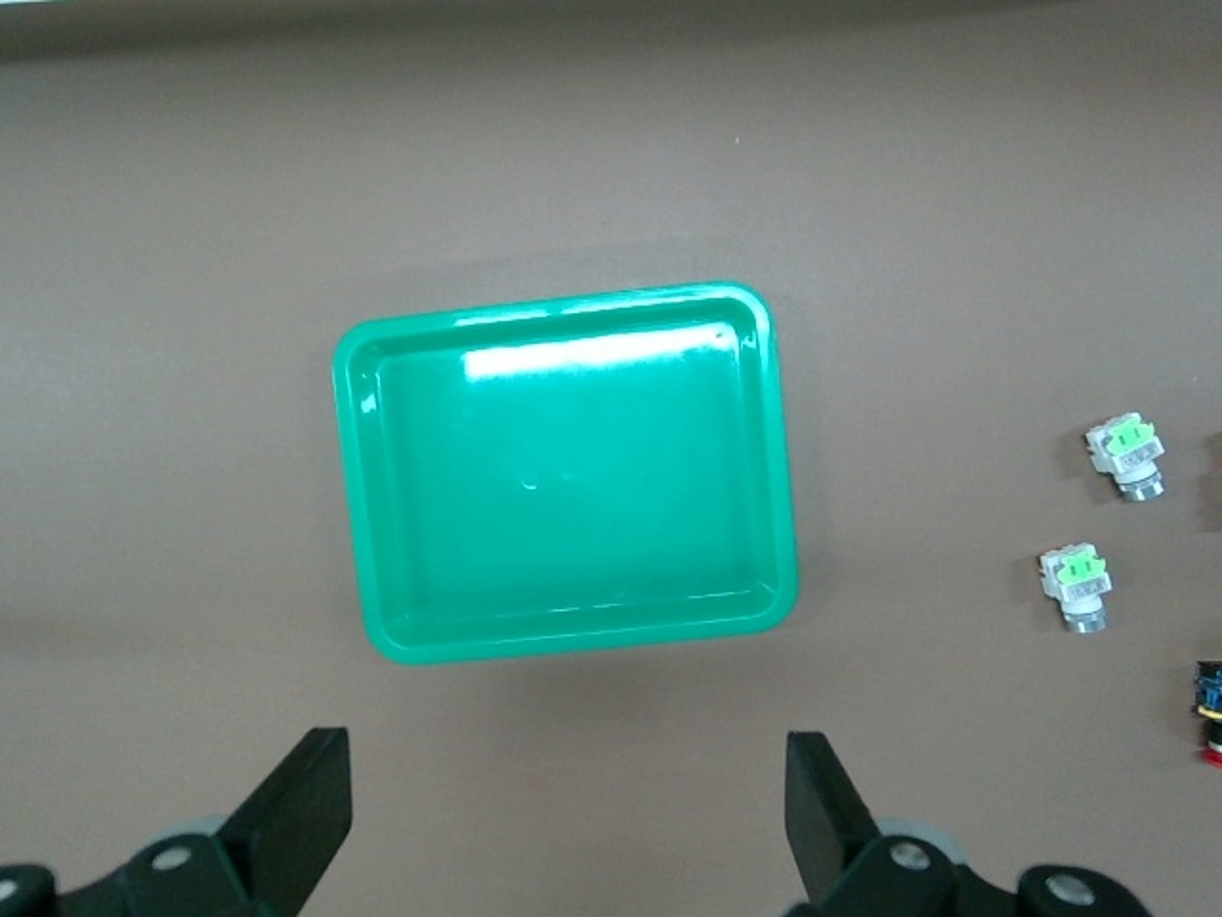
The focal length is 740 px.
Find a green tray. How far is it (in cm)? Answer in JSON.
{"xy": [566, 469], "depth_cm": 58.3}
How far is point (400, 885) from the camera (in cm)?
60.7
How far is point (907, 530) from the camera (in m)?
0.580
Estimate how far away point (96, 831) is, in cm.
61.1
